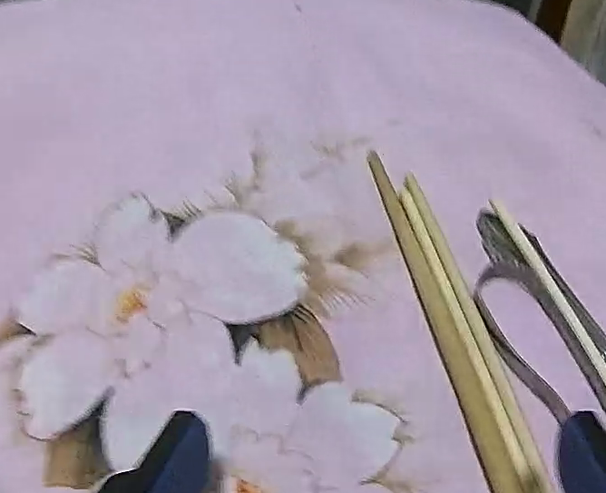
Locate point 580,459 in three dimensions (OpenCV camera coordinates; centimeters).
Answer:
(5.3, 4.2, 9.3)

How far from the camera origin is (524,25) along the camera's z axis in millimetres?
373

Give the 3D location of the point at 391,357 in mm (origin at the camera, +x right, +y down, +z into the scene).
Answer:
(26, 33, 165)

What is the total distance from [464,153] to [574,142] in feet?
0.214

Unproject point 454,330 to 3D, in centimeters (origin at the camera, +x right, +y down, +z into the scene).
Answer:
(4.7, 2.6, 16.8)

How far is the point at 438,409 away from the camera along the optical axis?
0.152 metres

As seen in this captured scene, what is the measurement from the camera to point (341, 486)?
0.134m

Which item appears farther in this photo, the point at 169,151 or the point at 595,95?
the point at 595,95

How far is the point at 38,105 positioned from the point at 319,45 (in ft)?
0.513

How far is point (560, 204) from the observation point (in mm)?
216

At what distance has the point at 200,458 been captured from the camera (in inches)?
4.38

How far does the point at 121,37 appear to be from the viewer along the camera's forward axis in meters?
0.302

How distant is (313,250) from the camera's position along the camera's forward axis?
19.4 cm

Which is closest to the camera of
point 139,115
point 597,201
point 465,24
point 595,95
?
point 597,201

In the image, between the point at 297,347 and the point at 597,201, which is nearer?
the point at 297,347

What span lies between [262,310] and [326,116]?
11.4cm

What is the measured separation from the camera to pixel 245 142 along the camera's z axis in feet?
0.766

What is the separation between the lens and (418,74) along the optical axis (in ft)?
0.941

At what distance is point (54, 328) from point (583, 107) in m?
0.284

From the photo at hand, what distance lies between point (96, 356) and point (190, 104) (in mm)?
137

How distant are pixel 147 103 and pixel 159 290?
0.117m

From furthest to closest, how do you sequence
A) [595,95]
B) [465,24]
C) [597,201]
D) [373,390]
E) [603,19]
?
[603,19], [465,24], [595,95], [597,201], [373,390]
